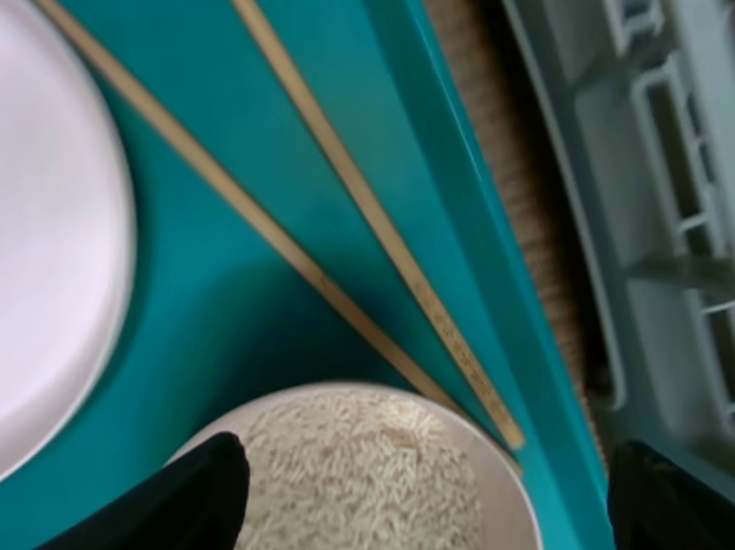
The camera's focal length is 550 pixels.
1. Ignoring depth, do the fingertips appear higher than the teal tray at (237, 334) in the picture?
no
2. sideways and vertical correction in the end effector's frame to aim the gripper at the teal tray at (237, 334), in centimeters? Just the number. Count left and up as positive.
+6.8, -3.2
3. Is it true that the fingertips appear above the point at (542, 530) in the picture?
yes
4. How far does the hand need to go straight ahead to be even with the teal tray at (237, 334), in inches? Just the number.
3.6
